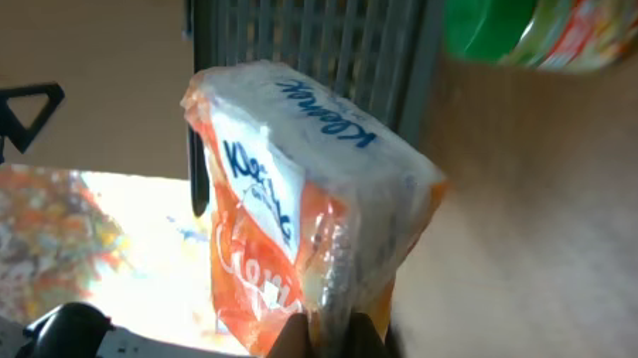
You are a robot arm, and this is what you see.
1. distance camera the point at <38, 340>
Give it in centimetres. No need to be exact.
It's roughly 50 cm from the lens.
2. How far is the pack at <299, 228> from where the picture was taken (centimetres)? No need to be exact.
Somewhere near 9 cm.
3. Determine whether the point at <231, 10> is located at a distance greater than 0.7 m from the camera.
No.
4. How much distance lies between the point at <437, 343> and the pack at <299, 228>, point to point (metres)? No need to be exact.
approx 0.42 m
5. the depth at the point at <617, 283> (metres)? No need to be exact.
Looks like 0.23 m.
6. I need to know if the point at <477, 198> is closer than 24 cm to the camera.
No.
